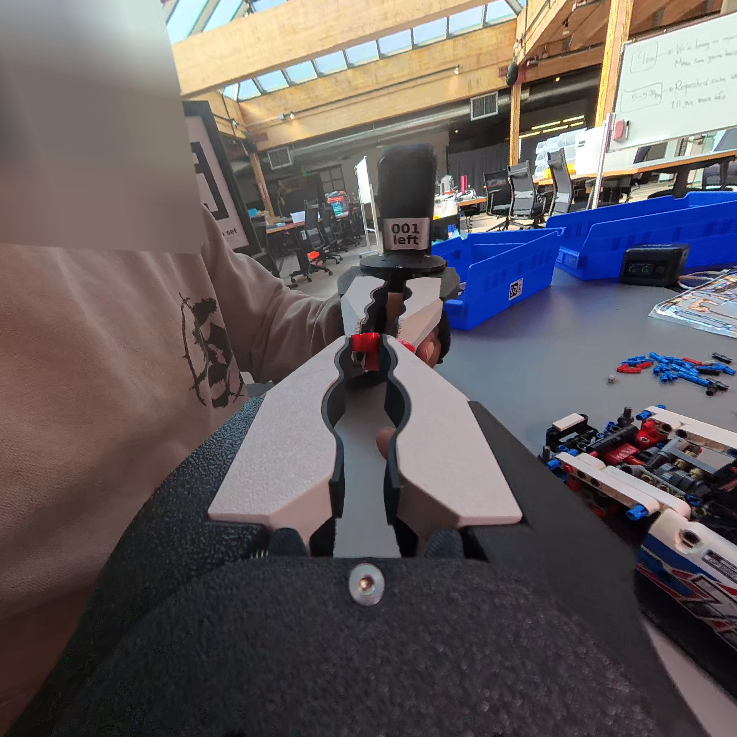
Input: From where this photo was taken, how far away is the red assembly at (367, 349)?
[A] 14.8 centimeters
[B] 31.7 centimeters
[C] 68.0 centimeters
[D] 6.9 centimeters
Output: A
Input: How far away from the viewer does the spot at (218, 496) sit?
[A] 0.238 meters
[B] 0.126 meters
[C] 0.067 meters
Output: C
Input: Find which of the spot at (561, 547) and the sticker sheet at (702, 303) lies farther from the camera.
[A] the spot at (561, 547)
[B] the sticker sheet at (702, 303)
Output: B
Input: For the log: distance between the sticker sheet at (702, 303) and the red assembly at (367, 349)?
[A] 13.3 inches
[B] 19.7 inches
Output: B
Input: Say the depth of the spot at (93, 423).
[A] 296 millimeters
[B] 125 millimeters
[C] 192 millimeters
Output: C
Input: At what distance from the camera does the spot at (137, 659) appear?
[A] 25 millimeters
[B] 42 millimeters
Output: B
